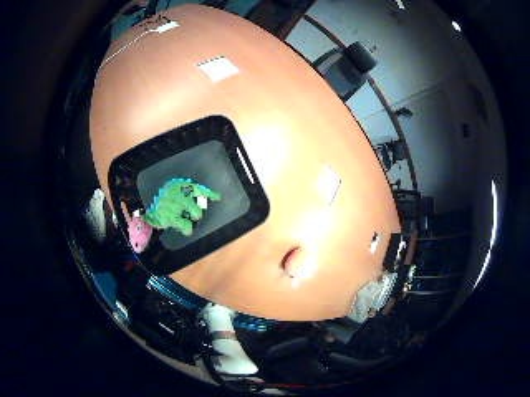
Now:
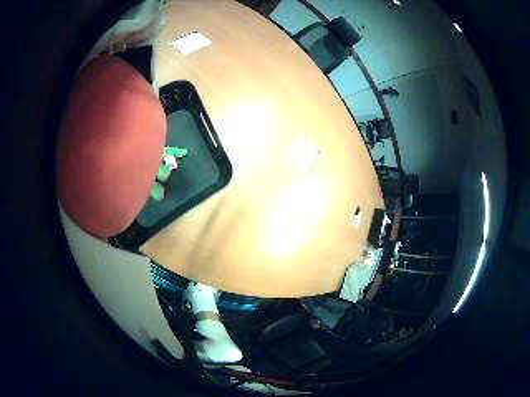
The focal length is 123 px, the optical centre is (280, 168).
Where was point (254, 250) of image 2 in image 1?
[277, 278]
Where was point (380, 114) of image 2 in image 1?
[394, 136]
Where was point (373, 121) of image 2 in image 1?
[388, 143]
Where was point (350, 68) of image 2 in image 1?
[365, 92]
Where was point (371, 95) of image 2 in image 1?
[386, 116]
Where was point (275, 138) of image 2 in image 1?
[302, 170]
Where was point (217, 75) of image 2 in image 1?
[247, 106]
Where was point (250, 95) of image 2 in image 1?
[279, 128]
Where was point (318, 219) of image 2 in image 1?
[339, 247]
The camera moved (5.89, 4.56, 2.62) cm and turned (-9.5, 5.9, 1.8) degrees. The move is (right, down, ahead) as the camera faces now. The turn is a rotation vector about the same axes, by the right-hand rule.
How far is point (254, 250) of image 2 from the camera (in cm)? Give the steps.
In image 1: (277, 278)
Lens distortion: too large to triangulate
Depth by eye ≈ 41.5 cm
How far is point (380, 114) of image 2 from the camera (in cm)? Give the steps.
In image 1: (394, 136)
Lens distortion: too large to triangulate
Depth by eye ≈ 200.6 cm
